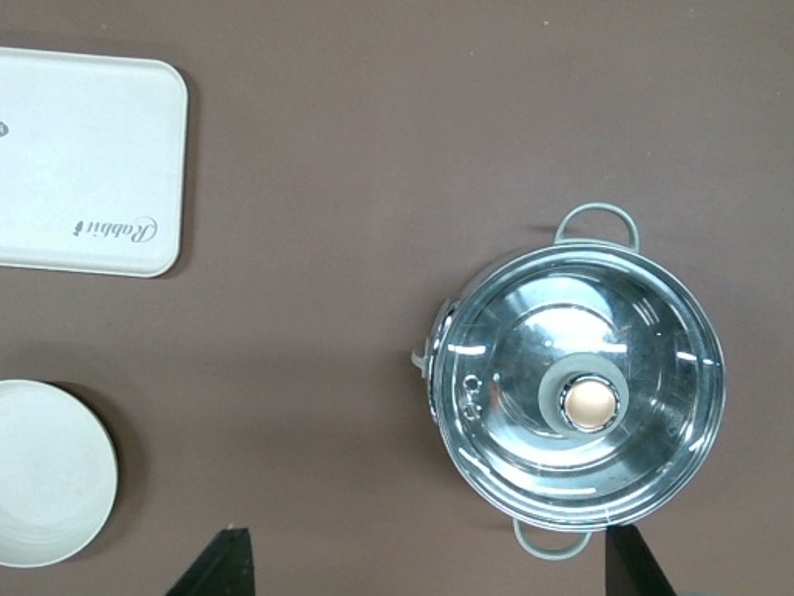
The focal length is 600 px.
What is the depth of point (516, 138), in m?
0.611
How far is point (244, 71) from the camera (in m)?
0.608
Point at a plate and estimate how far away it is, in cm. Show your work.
Location: (44, 467)
Edges: (44, 383), (44, 564)
Size in the image = 564 - 383 = 181 px
Physical size ≈ 19.1 cm
Distance = focal length × physical size / size in the image = 600 × 19.1 / 181 = 63.3 cm
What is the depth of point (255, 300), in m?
0.624
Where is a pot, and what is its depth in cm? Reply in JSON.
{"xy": [573, 369], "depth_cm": 45.5}
